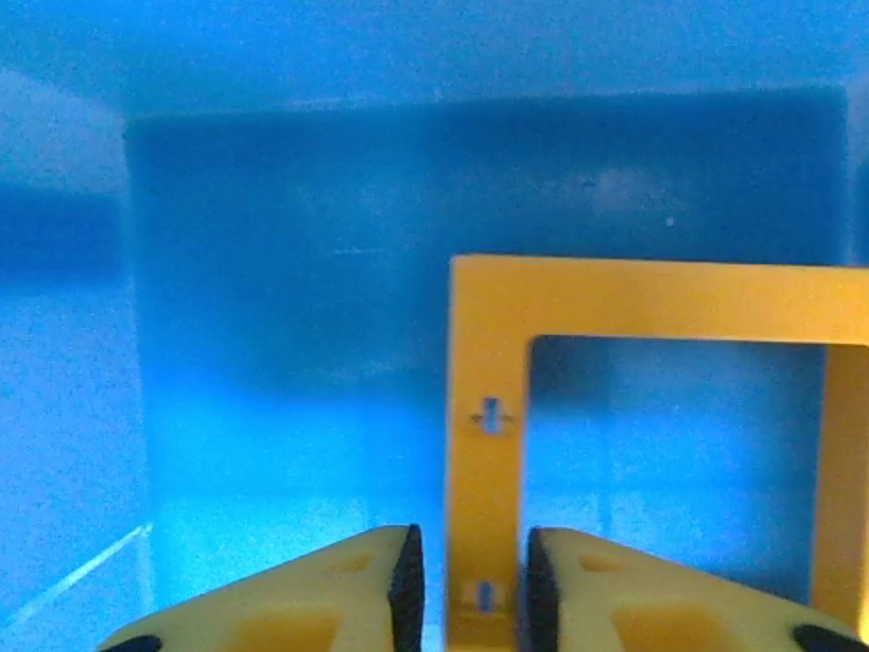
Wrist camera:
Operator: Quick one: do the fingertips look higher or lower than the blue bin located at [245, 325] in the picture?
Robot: In the picture, the fingertips appear lower than the blue bin located at [245, 325].
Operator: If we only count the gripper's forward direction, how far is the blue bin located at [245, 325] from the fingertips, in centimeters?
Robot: Roughly 3.8 centimeters ahead of the tips.
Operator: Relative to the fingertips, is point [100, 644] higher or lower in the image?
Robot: Point [100, 644] is lower in the image.
